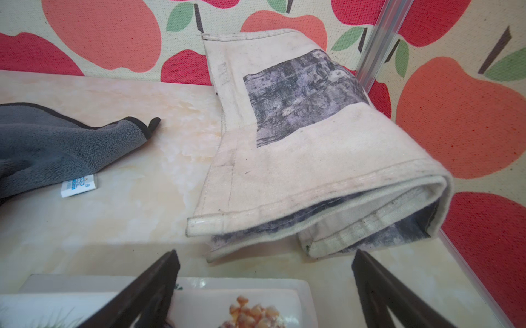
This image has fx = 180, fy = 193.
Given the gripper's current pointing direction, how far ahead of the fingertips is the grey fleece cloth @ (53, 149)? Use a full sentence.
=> The along-axis distance from the fingertips to the grey fleece cloth @ (53, 149) works out to 0.115 m.
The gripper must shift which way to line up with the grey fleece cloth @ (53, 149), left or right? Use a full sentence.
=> From the hand's current position, the grey fleece cloth @ (53, 149) is to the left.
